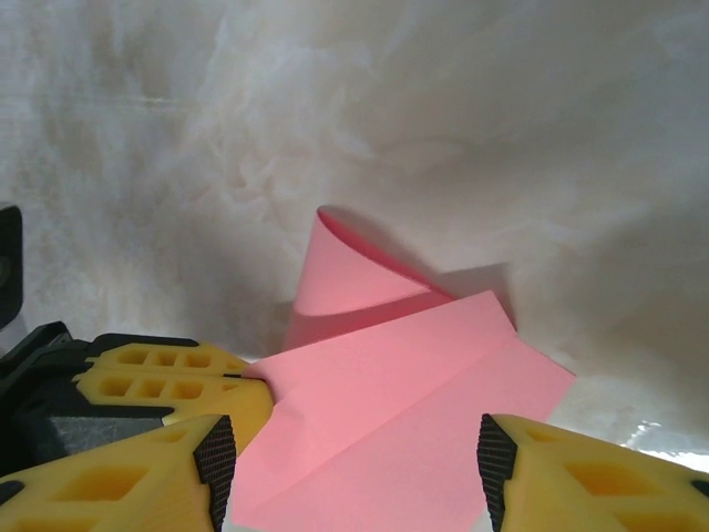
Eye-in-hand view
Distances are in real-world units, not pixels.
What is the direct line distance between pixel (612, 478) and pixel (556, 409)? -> 4.6 centimetres
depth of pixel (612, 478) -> 7.0 centimetres
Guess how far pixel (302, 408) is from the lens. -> 17.3 centimetres
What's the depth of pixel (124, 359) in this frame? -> 16.6 centimetres
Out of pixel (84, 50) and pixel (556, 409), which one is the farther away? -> Pixel (84, 50)
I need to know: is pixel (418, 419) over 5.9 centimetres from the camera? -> Yep
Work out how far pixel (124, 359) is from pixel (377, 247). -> 10.7 centimetres
